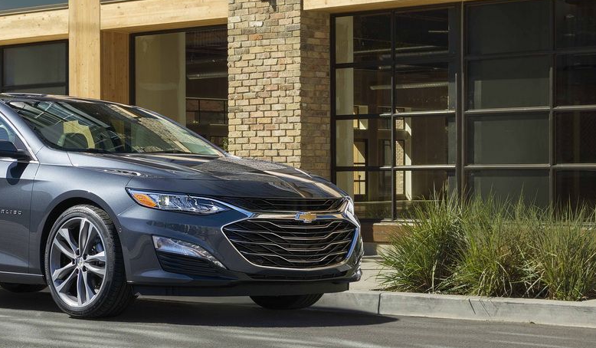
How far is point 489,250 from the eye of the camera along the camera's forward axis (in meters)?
11.7

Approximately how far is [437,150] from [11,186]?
22.9 feet

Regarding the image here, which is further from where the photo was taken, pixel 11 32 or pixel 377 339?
pixel 11 32

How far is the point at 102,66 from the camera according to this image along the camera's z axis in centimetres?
1916

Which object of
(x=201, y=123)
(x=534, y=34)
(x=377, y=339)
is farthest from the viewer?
(x=201, y=123)

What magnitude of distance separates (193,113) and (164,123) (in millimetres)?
6969

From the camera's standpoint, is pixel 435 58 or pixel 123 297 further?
pixel 435 58

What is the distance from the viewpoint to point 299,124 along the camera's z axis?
56.0ft

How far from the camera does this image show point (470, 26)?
53.3 feet

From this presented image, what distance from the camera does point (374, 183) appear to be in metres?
17.1

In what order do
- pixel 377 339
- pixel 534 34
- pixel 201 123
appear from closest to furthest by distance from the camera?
1. pixel 377 339
2. pixel 534 34
3. pixel 201 123

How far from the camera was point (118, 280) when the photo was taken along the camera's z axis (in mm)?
9955

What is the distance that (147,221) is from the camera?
9825mm

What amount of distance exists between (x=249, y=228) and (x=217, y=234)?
240mm

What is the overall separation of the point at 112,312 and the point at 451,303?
272 cm

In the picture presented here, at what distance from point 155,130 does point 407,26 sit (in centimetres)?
580

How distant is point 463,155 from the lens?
16.3 meters

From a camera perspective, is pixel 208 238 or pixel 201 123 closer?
pixel 208 238

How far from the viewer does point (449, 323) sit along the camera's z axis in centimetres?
1072

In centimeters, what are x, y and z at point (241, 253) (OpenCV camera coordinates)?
(-38, 53, 981)

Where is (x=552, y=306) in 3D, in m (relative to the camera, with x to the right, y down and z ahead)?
(1.85, 0.96, 10.83)

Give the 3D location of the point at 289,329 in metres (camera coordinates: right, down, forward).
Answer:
(-0.06, 1.04, 9.93)

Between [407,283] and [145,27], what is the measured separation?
25.6ft
